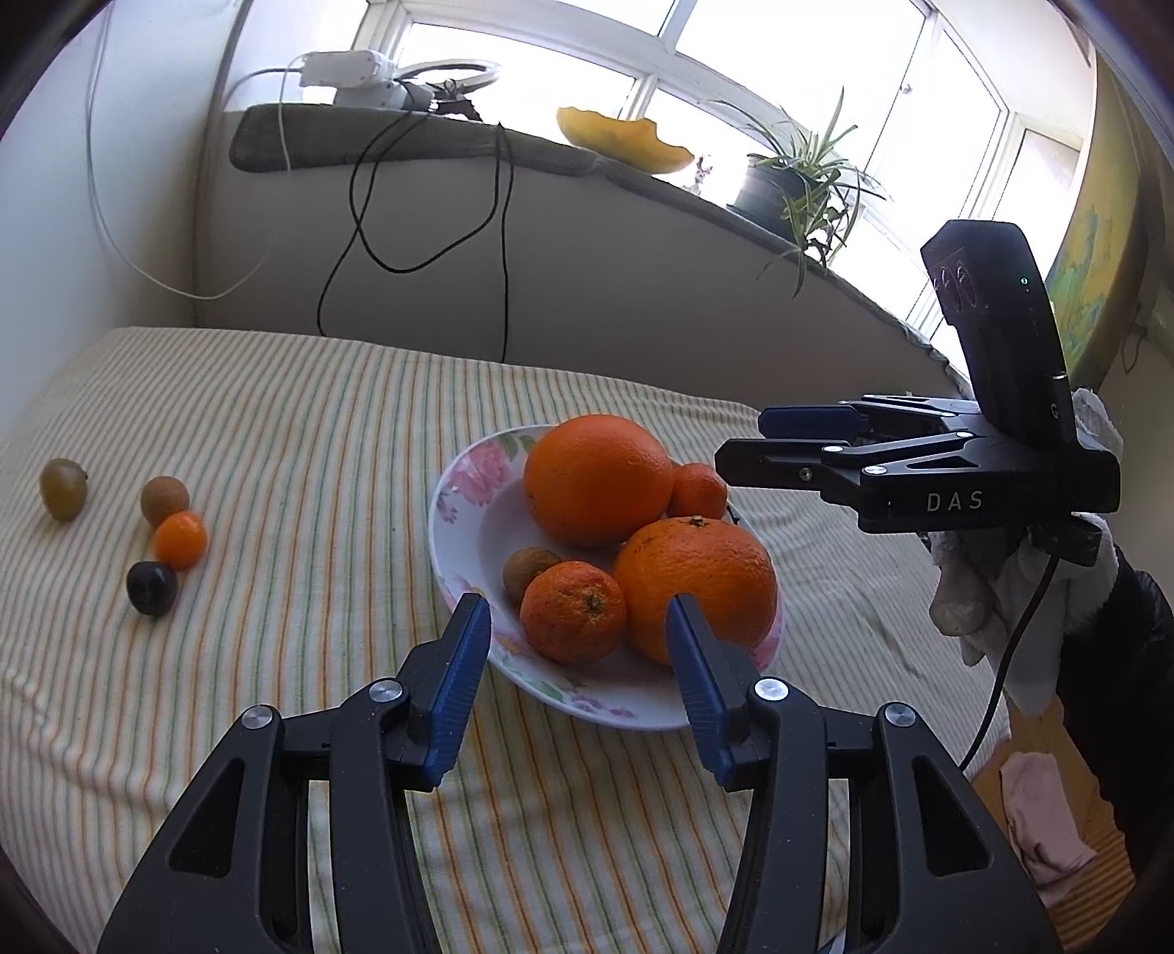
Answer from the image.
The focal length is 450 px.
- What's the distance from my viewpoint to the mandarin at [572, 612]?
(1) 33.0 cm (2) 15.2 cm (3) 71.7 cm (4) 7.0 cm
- (2) 15.2 cm
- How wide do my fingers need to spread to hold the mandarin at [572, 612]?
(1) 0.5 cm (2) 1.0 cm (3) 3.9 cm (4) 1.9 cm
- (3) 3.9 cm
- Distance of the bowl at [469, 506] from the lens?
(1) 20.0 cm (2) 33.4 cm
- (1) 20.0 cm
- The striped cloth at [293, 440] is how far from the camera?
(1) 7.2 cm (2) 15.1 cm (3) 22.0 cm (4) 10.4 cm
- (3) 22.0 cm
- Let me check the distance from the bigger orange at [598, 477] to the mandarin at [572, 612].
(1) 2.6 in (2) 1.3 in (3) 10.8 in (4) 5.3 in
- (1) 2.6 in
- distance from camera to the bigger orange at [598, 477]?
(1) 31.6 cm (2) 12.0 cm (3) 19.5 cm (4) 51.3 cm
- (3) 19.5 cm
